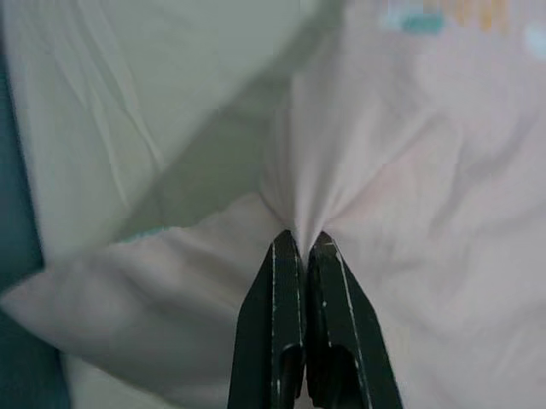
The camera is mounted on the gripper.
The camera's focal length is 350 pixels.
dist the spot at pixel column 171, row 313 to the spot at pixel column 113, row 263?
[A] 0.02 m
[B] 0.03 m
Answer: [B]
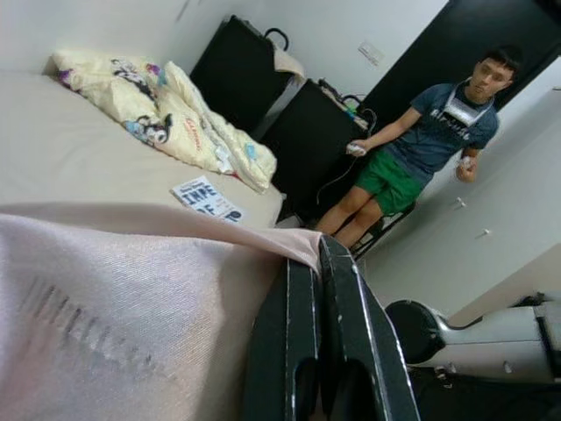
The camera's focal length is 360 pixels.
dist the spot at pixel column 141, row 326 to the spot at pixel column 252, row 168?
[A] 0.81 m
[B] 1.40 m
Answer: [B]
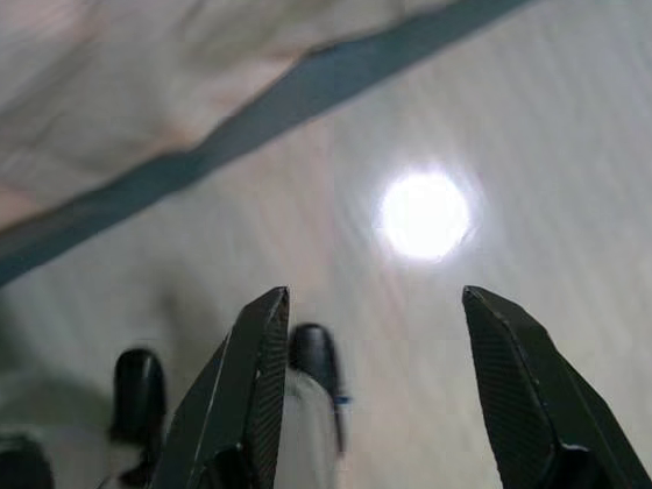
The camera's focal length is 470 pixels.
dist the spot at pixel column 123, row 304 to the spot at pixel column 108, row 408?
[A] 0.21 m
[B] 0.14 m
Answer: [B]
